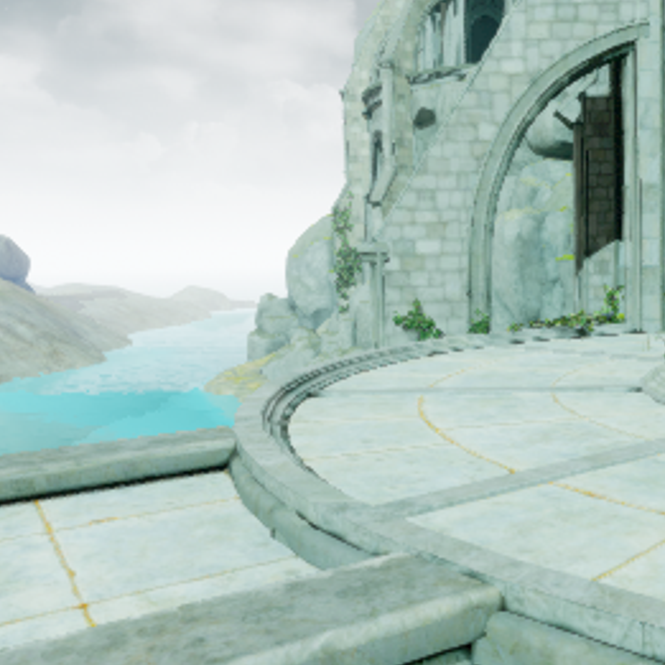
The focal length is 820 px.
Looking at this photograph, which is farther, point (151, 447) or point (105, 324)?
point (105, 324)

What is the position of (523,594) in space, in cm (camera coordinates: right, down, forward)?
(79, 107, 324)

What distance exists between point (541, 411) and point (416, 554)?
14.1 ft

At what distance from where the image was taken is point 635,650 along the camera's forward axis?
2.86 meters

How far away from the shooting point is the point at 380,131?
4120cm

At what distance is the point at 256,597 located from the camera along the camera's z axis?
11.4 feet

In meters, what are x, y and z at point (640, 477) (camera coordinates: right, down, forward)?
(2.11, 0.99, 5.28)

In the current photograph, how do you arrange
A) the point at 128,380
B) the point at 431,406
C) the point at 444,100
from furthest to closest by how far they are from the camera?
the point at 128,380
the point at 444,100
the point at 431,406

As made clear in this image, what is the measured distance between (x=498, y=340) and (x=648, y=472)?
8406 millimetres

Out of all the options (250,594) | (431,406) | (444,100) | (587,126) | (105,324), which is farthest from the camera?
(105,324)

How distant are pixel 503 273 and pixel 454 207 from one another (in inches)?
602

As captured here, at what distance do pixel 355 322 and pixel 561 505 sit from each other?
30.9 m

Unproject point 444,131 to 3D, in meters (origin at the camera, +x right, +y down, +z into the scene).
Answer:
(2.16, -3.74, 14.98)

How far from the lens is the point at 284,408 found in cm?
819

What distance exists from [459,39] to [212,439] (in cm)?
3767

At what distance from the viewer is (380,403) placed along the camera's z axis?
339 inches

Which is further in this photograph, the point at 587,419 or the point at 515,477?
the point at 587,419

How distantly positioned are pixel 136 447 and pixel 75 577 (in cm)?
201

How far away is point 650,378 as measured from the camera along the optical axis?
351 inches

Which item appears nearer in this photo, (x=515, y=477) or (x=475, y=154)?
(x=515, y=477)

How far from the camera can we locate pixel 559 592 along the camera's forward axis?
3.14 m

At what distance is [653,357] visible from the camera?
10913mm

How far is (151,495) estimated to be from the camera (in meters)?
5.98
